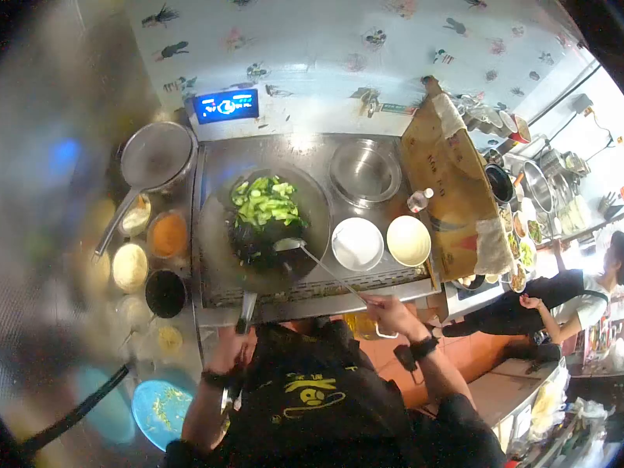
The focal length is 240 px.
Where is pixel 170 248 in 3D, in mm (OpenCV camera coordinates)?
(-491, 49, 725)

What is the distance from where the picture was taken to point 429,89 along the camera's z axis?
76.1 centimetres

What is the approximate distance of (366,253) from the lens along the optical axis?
0.877 m

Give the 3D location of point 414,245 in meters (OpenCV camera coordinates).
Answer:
(0.403, 0.046, 0.880)

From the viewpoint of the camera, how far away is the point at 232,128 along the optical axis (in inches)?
35.15

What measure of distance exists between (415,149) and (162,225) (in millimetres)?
1084

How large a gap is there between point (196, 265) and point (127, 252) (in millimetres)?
303

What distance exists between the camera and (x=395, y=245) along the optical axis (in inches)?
33.90

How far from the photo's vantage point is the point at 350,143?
1.049 m

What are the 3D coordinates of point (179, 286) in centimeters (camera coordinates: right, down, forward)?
(-44.2, 17.3, 69.9)

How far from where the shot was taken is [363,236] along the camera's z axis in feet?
2.880

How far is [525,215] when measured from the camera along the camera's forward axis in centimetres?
102.8

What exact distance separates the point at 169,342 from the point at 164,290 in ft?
0.605

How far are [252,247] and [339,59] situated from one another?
2.433 feet

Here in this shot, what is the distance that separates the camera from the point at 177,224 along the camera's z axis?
74.0 cm

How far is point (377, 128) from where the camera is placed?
1.061m
